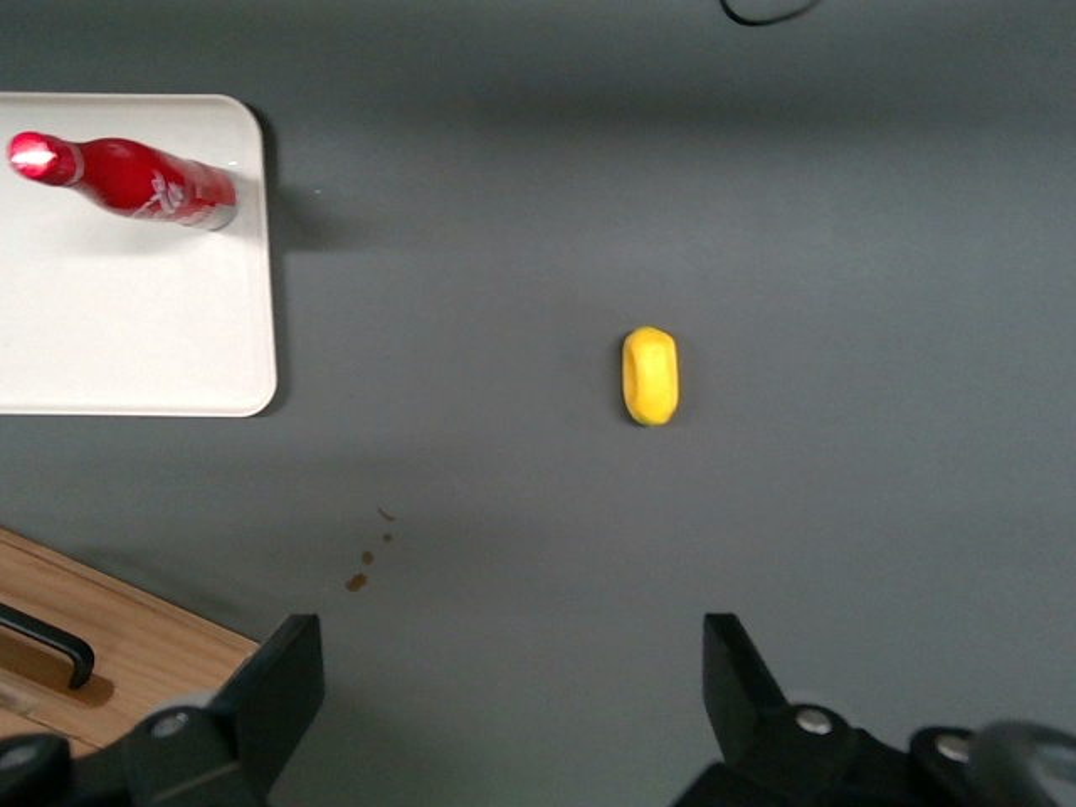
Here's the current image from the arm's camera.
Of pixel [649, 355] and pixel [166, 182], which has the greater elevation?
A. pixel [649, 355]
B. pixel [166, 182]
B. pixel [166, 182]
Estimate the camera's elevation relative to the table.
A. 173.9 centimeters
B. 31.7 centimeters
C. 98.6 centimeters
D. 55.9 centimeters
D. 55.9 centimeters
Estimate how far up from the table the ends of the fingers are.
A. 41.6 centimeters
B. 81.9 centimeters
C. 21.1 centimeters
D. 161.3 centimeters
A. 41.6 centimeters
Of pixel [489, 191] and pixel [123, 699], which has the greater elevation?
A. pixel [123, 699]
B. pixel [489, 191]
A. pixel [123, 699]
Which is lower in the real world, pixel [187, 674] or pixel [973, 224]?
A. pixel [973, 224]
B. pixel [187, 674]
A. pixel [973, 224]
